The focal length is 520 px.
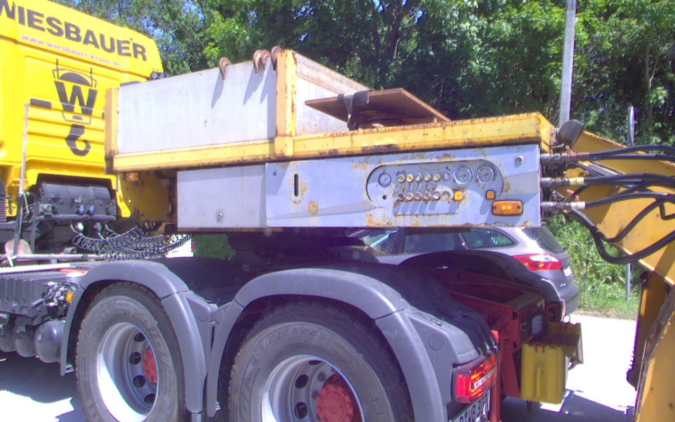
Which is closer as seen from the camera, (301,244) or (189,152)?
(189,152)

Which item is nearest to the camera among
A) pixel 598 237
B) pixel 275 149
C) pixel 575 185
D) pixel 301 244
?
pixel 598 237

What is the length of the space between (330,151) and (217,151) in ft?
2.13

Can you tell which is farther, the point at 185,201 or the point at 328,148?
the point at 185,201

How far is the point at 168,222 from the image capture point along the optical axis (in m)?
3.41

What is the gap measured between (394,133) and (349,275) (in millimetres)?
2116

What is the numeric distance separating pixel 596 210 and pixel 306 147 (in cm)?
121

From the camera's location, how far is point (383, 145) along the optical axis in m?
2.16

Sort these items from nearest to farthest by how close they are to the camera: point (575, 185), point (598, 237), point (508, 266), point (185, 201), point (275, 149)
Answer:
point (598, 237), point (575, 185), point (275, 149), point (185, 201), point (508, 266)

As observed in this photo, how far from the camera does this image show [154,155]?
2.87 m

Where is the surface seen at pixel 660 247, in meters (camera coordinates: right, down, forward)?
(1.35, 0.15, 2.16)

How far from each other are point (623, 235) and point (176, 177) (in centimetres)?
238

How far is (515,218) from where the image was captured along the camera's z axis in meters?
2.15

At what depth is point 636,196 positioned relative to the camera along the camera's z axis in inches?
85.5

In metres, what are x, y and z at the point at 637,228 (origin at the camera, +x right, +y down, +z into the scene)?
(1.28, 0.07, 2.21)

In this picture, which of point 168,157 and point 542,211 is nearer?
point 542,211

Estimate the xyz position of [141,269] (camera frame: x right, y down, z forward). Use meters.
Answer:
(-1.58, 0.45, 4.21)

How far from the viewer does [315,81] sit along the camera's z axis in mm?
2617

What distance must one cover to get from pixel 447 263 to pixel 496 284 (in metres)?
0.45

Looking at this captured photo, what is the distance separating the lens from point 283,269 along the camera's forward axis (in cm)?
351

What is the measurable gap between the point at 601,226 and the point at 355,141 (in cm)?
113

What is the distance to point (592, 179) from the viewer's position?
226 centimetres

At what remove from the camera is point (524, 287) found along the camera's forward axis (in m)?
3.67
